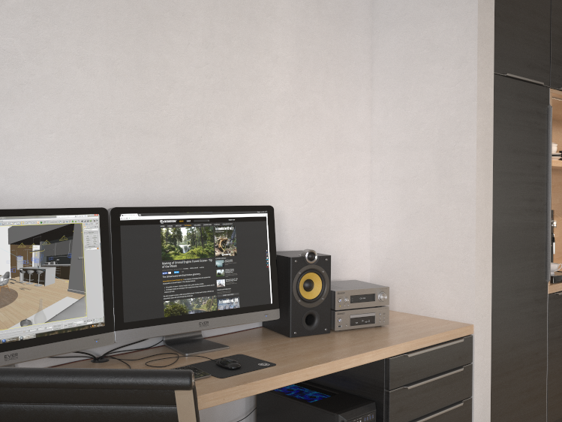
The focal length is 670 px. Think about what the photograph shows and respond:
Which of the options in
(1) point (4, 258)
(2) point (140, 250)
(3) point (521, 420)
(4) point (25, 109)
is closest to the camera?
(1) point (4, 258)

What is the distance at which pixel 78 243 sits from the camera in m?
2.18

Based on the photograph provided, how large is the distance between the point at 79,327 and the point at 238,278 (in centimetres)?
66

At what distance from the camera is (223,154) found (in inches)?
108

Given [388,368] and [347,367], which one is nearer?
[347,367]

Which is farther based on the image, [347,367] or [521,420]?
[521,420]

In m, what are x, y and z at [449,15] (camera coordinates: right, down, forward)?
(0.78, -0.91, 3.07)

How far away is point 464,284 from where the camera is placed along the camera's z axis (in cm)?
304

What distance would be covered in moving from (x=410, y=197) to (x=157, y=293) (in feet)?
4.67

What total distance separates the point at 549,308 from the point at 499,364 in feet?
1.89

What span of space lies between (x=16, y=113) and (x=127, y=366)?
91cm

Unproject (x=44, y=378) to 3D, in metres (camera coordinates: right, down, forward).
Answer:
(-0.46, 0.33, 1.32)

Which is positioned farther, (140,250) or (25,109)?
(140,250)

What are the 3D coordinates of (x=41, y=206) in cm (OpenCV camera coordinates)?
(-80, -2, 222)

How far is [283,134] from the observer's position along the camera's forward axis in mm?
2976

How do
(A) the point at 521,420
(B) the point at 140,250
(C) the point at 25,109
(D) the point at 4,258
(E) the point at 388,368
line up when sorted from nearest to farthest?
1. (D) the point at 4,258
2. (C) the point at 25,109
3. (B) the point at 140,250
4. (E) the point at 388,368
5. (A) the point at 521,420

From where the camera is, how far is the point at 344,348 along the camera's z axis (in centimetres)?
254

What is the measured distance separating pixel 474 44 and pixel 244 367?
177cm

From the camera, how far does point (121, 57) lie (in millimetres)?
2400

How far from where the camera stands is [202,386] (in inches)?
80.6

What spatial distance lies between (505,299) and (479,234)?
0.41m

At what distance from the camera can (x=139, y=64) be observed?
2.45 metres

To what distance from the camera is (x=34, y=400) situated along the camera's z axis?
1386 mm
